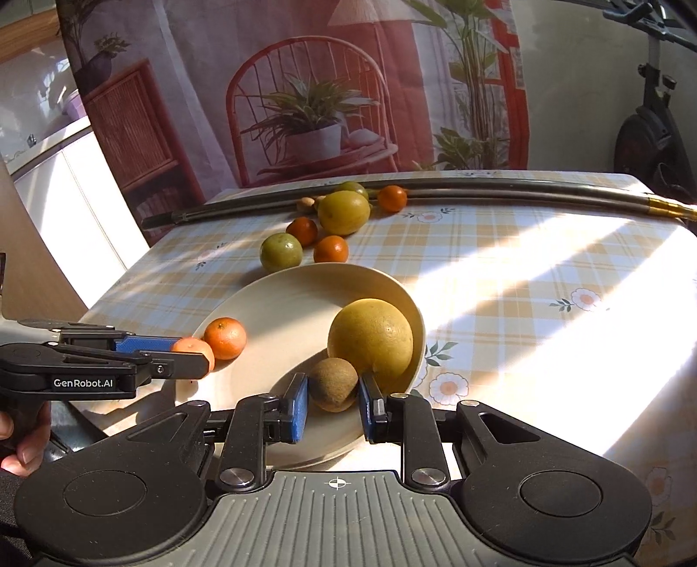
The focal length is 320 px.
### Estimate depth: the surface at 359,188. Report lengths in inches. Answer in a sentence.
From the viewpoint of this photo, the surface at 359,188 is 16.3 in away.

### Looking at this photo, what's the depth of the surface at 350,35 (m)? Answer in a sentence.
From the viewpoint of this photo, the surface at 350,35 is 0.590 m away.

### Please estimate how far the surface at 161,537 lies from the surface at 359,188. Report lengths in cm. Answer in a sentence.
distance from the surface at 161,537 to the surface at 359,188 is roughly 42.6 cm

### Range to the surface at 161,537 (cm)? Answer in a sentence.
From where the picture was taken, the surface at 161,537 is about 3.7 cm away.

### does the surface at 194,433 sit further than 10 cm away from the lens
no

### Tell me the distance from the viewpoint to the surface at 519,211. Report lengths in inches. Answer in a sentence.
The estimated depth of the surface at 519,211 from the camera is 13.8 in.

